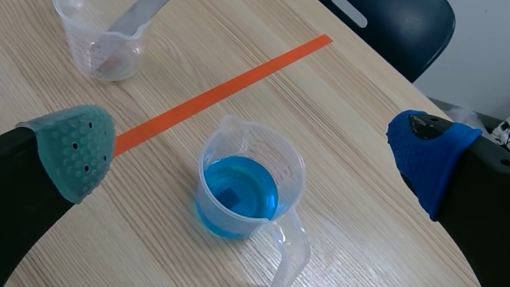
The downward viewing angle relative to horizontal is 56°.
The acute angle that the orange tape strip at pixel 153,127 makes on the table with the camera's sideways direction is 43°.
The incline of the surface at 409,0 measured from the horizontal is 49°.
